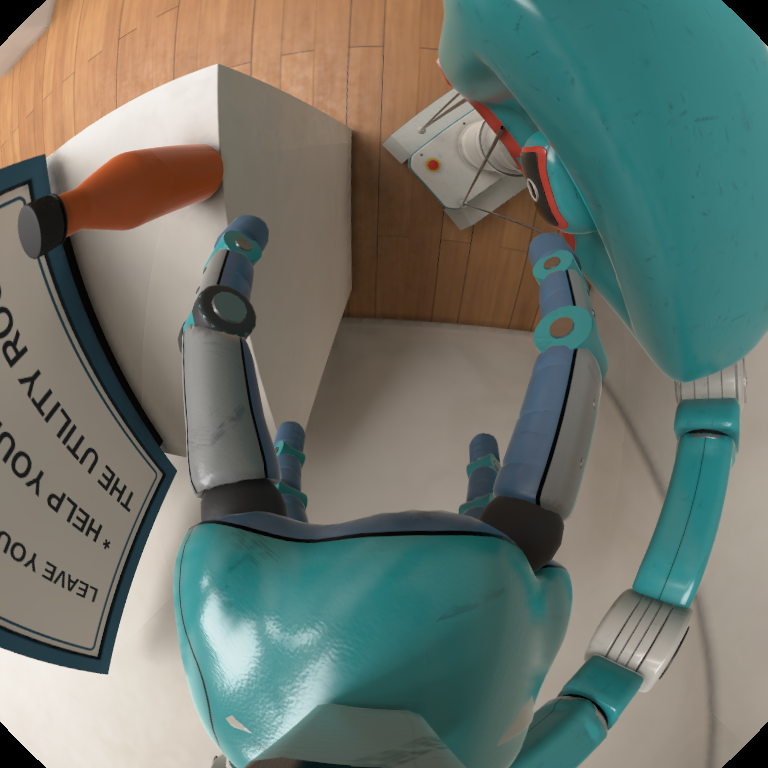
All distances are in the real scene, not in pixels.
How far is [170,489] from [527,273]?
62.06 inches

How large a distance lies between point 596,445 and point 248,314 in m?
1.133

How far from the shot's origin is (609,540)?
0.613 m

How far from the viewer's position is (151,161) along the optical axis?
0.477 ft

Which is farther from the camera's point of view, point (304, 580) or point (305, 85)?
point (305, 85)

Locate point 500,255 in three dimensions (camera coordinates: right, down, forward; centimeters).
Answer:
(50.0, -55.2, 118.0)

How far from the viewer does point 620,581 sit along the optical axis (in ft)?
1.697

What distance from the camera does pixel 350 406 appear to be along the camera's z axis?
0.990 meters

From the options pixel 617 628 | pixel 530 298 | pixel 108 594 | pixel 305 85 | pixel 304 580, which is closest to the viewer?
pixel 304 580

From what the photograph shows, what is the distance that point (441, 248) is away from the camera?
1187 millimetres

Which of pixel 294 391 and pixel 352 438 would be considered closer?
pixel 294 391

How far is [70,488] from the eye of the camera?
0.993 feet

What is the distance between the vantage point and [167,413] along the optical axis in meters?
0.518

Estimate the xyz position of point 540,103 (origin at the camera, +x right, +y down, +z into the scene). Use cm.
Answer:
(9.8, -17.5, 11.7)

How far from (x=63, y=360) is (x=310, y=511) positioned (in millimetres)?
633

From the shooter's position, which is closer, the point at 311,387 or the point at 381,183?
the point at 311,387

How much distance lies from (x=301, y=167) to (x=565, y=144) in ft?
1.695

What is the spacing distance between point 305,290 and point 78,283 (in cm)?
46.7

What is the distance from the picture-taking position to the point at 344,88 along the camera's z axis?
2.486ft

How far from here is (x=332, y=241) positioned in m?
0.842

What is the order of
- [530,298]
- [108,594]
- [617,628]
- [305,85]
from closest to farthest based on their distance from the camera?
[617,628] < [108,594] < [305,85] < [530,298]

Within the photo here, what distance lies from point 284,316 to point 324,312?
326mm

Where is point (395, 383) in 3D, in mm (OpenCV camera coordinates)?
(40, -2, 1082)
